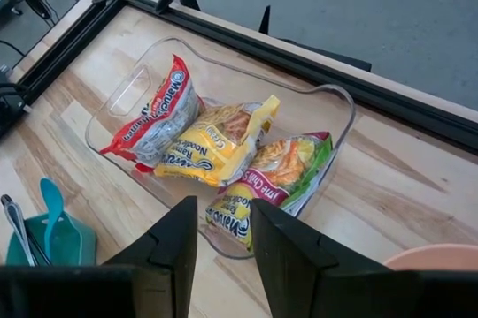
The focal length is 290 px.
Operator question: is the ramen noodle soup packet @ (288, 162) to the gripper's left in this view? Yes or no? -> No
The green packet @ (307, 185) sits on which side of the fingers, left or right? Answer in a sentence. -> Measured against the claw, the green packet @ (307, 185) lies right.
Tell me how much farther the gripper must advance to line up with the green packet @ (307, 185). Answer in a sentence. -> Counting only the direction the gripper points, the green packet @ (307, 185) is ahead of the jaw tips by 10.7 centimeters.
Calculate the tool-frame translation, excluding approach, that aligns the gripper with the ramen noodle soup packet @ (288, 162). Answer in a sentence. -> The sideways and vertical offset from the gripper's axis to the ramen noodle soup packet @ (288, 162) is 6.5 centimeters right and 3.2 centimeters down.
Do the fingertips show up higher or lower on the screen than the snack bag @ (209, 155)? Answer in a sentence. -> In the shot, the fingertips appear lower than the snack bag @ (209, 155).
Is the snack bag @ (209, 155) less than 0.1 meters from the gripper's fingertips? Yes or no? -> No
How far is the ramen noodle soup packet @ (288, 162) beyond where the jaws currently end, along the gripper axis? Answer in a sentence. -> In the pointing direction, the distance still to close between the jaws and the ramen noodle soup packet @ (288, 162) is 13.1 centimeters.
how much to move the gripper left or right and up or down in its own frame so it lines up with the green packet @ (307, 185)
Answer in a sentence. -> The alignment correction needed for the green packet @ (307, 185) in the gripper's own frame is 7.5 centimeters right and 4.2 centimeters down.
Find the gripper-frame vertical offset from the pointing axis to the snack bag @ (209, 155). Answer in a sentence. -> For the arm to point straight at the snack bag @ (209, 155), its up/down shift in the gripper frame is 4.2 centimeters down.
